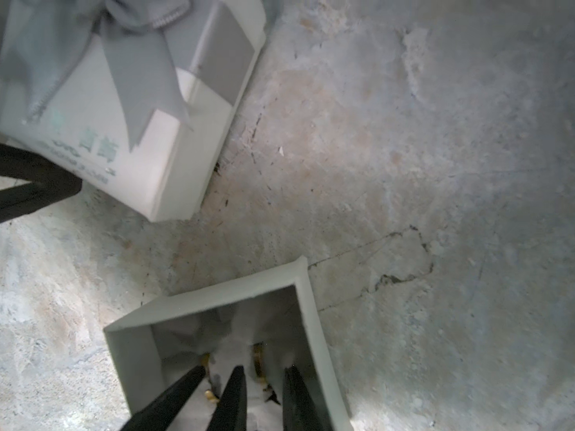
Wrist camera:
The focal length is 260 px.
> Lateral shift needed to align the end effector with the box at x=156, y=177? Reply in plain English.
Laterally, the box at x=156, y=177 lies away from the gripper tips by 3 centimetres left.
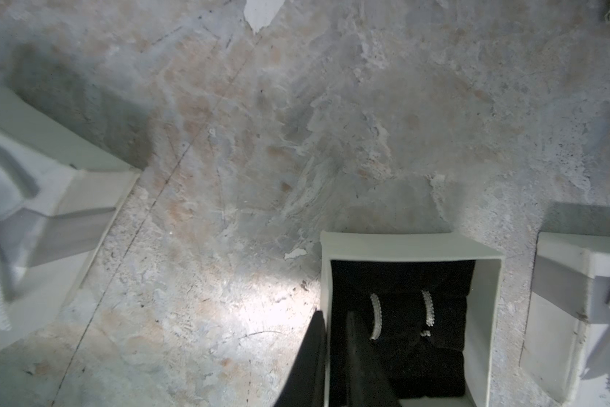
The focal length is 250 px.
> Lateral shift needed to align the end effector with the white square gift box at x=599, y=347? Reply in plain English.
Laterally, the white square gift box at x=599, y=347 lies away from the gripper tips by 12 centimetres right.
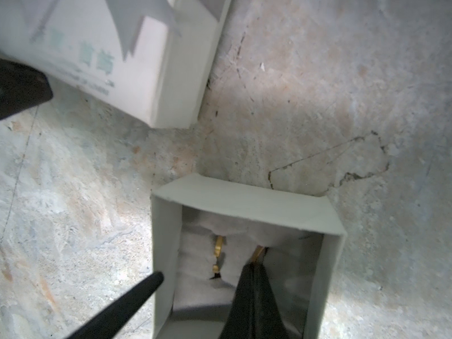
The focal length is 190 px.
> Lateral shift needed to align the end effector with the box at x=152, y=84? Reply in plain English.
Laterally, the box at x=152, y=84 lies away from the gripper tips by 3 centimetres left.
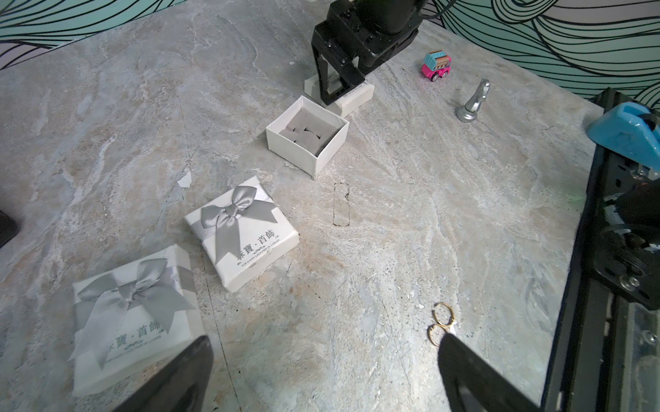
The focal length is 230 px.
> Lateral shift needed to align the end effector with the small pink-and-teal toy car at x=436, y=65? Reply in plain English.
Laterally, the small pink-and-teal toy car at x=436, y=65 lies away from the gripper tips by 18 centimetres right.
